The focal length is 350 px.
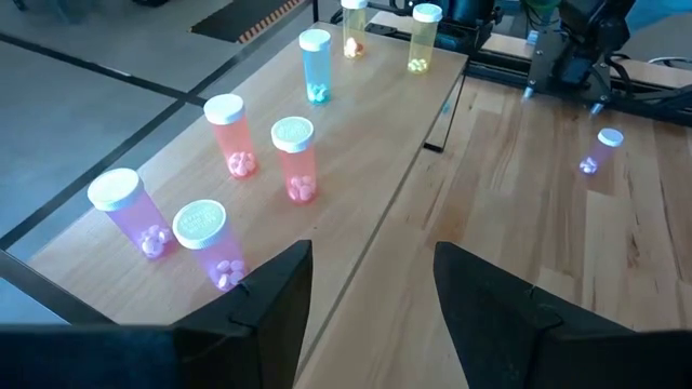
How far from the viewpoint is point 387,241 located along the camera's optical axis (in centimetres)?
40.9

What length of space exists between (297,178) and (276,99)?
133 mm

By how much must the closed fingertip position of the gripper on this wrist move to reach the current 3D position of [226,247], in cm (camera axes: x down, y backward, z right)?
(0.8, -7.8, -7.5)

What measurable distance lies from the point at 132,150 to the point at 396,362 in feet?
6.191

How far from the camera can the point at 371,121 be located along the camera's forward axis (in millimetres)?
318

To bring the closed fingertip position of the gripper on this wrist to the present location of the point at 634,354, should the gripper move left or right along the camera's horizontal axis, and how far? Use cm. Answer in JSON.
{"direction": "right", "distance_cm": 2.5}

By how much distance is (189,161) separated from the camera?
0.288 meters

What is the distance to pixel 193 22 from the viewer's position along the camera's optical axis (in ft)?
8.909

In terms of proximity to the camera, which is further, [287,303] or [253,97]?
[253,97]

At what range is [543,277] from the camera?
37.8 centimetres

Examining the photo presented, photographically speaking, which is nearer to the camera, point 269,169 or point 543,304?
point 543,304

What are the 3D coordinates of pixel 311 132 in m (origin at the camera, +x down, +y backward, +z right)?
(-0.040, -0.218, -0.023)

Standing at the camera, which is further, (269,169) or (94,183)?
(269,169)

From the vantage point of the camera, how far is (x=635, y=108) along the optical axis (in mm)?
546

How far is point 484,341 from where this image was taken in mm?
77

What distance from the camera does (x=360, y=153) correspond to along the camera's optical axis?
0.955ft

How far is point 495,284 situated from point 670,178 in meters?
0.562

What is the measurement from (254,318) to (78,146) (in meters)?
2.241

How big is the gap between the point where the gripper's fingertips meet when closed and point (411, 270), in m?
0.287

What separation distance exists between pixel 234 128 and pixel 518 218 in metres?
0.350

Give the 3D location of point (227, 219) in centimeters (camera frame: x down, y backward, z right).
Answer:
(1.1, -17.8, -6.2)

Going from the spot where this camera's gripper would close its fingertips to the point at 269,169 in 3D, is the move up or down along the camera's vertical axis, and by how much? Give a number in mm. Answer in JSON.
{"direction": "up", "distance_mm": 42}

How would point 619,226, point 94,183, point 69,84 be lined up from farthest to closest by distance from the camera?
1. point 69,84
2. point 619,226
3. point 94,183

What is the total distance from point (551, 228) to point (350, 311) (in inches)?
10.33

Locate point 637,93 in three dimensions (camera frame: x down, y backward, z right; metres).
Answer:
(-0.167, -0.555, 0.464)

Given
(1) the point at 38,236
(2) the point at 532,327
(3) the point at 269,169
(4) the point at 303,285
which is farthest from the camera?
(1) the point at 38,236

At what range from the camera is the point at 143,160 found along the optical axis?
5.665ft
